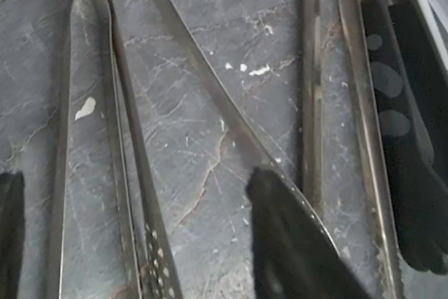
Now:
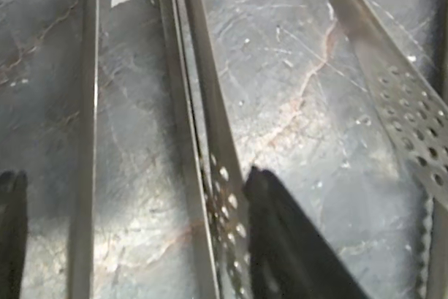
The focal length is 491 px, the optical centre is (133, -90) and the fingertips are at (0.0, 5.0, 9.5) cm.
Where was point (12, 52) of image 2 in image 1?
[8, 151]
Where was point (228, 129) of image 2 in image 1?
[157, 203]
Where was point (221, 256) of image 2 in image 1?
out of view
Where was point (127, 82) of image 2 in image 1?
[84, 174]
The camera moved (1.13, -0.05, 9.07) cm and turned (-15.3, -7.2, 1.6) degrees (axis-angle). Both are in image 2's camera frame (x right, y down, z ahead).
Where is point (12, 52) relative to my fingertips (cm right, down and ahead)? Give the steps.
Match in image 1: (8, 151)
Lens distortion: small
With the camera's turn undone = (8, 151) rotated by (15.3, 7.2, -1.6) degrees = (84, 3)
Disparity in x = 84 - 12 = 72 px
Pixels from centre = 84 - 133 = -49 px
Depth = (focal length * move right - pixels from centre * move ahead) / disparity = (491 * 1.13 - (-49) * 9.07) / 72 = (554.83 - (-444.43)) / 72 = 999.26 / 72 = 13.9 cm
Right of the camera: about -3.4 cm
Down from the camera: about 3.7 cm
From the fingertips = (right, down, depth) - fingertips = (-3.4, 3.7, 13.9) - (0.0, 5.0, 9.5) = (-3.4, -1.3, 4.4) cm
Would closing now pinch that exact spot? no
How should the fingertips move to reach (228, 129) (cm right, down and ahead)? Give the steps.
Match in image 1: (157, 203)
Lens distortion: small, but non-square pixels can throw off triangulation
Estimated depth: about 14.7 cm
Right of the camera: about 2.8 cm
Down from the camera: about 6.1 cm
From the fingertips = (right, down, depth) - fingertips = (2.8, 6.1, 14.7) - (0.0, 5.0, 9.5) = (2.8, 1.1, 5.2) cm
Would closing now pinch that exact spot? no
